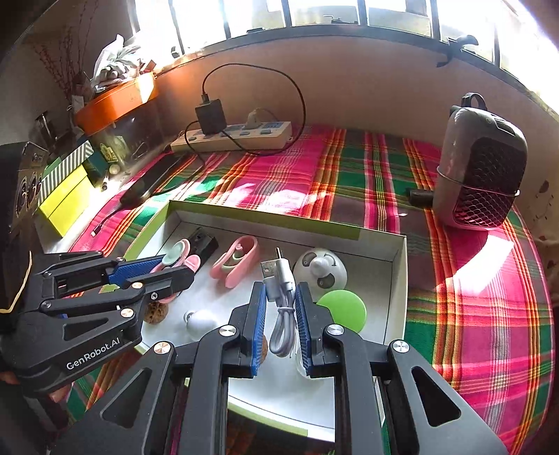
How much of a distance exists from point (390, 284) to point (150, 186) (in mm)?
357

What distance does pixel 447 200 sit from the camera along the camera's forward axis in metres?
0.163

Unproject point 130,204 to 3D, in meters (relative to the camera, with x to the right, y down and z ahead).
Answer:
(-0.250, -0.051, 0.299)

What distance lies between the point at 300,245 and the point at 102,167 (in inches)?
24.43

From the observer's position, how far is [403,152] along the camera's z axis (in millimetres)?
302

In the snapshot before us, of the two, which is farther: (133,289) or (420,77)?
(420,77)

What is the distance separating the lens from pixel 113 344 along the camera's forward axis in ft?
0.221

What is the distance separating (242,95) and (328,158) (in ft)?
0.875

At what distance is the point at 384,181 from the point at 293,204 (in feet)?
0.421

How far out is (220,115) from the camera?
1.211 ft

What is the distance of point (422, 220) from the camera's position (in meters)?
0.199

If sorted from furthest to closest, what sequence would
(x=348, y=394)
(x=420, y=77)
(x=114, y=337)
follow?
(x=420, y=77)
(x=114, y=337)
(x=348, y=394)

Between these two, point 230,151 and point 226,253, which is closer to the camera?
point 226,253

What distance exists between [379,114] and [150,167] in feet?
1.530

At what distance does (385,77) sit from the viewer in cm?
27.3

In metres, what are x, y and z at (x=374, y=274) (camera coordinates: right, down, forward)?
(0.080, 0.033, 0.166)

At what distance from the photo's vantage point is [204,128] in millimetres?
372

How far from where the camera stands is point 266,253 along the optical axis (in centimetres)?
19.6

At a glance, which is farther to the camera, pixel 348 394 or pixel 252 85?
pixel 252 85

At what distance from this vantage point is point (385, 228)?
19.9cm

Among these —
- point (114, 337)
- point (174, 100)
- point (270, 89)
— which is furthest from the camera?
point (174, 100)

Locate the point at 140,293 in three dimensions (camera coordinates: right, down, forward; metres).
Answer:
(-0.078, 0.033, 0.101)

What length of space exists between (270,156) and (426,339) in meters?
0.316
